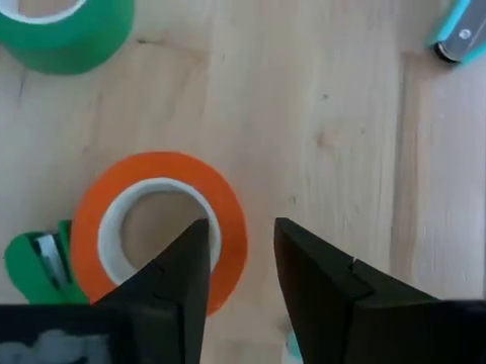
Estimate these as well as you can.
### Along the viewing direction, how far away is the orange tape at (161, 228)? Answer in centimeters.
Along the camera's viewing axis, the orange tape at (161, 228) is 13.3 centimetres out.

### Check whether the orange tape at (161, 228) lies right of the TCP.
Nope

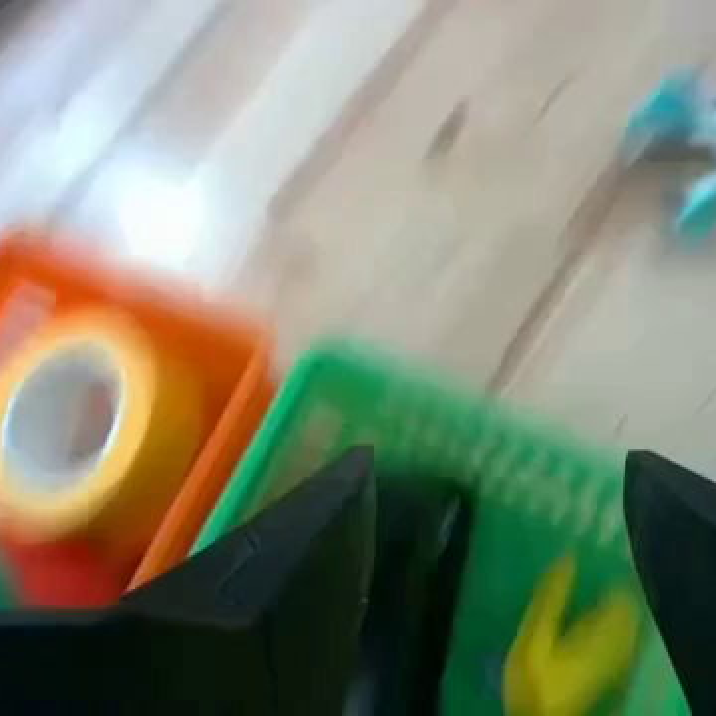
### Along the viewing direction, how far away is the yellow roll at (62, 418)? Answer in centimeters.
Along the camera's viewing axis, the yellow roll at (62, 418) is 20.8 centimetres out.

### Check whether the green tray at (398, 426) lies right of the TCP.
Nope

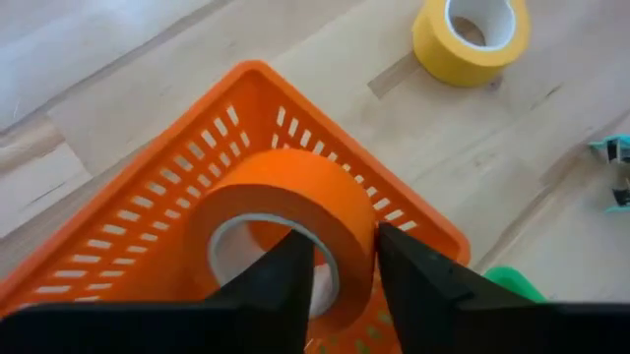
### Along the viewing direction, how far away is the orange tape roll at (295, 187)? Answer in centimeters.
Along the camera's viewing axis, the orange tape roll at (295, 187) is 8.8 centimetres out.

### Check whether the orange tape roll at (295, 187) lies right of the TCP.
Nope

